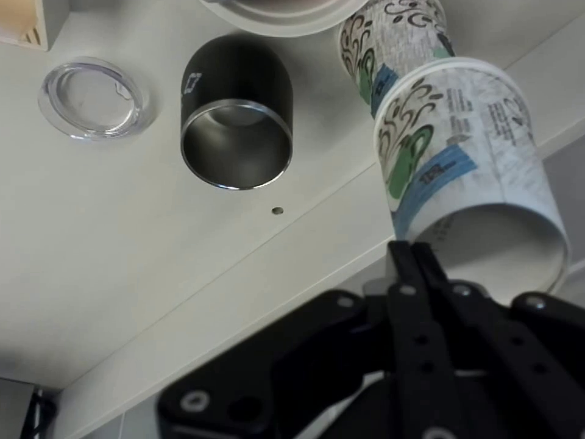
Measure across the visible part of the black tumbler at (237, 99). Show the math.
Real span ≈ 12.5 cm
Edges: (237, 33), (237, 189)
Span in the image = 189 - 33 = 156 px
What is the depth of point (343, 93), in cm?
43.0
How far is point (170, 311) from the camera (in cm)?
68.5
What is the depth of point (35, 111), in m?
0.40
